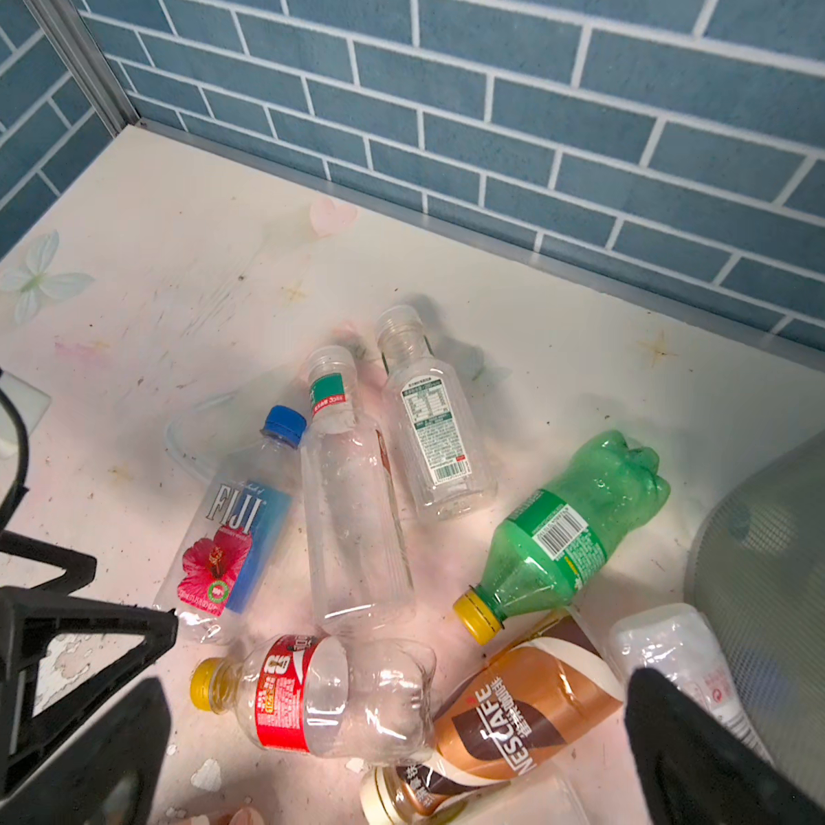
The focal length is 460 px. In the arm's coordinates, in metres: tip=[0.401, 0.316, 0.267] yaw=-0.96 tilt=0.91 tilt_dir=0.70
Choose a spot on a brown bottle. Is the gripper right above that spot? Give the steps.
Brown bottle: at (520, 707)
Where the gripper would land: (425, 677)
Gap right in the image ≈ 0.051 m
Gap up in the image ≈ -0.014 m
Image right, in the arm's axes = (cos(yaw), sin(yaw)) = (cos(-0.96), sin(-0.96)) = (0.574, -0.819)
Image up, in the arm's axes = (-sin(yaw), cos(yaw)) = (0.819, 0.574)
Move = gap right × image right + gap up × image up = 0.051 × (0.574, -0.819) + (-0.014) × (0.819, 0.574) = (0.018, -0.050) m
Goal = tip + move = (0.401, 0.316) + (0.018, -0.050) = (0.419, 0.266) m
Distance to move = √(0.018² + (-0.050)²) = 0.053 m
Lined up (within 0.02 m)? 0.053 ≥ 0.02, so no
